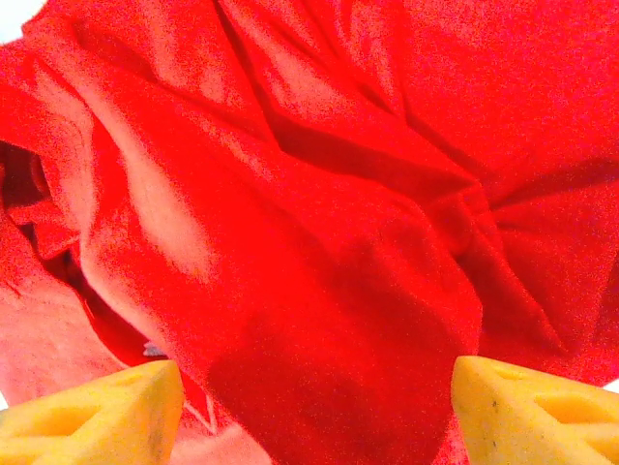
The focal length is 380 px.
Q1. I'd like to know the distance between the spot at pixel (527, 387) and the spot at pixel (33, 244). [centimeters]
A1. about 22.0cm

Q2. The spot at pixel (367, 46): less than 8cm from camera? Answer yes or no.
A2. no

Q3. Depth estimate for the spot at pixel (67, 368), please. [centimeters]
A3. about 21.3cm

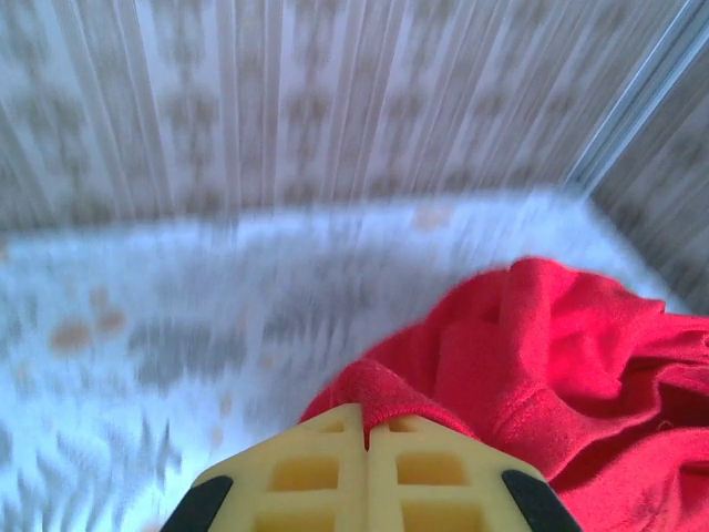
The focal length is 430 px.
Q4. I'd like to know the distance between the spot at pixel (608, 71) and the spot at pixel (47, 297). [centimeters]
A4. about 84.3cm

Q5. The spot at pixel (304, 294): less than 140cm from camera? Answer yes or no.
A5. yes

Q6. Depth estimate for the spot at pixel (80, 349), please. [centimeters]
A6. about 45.9cm

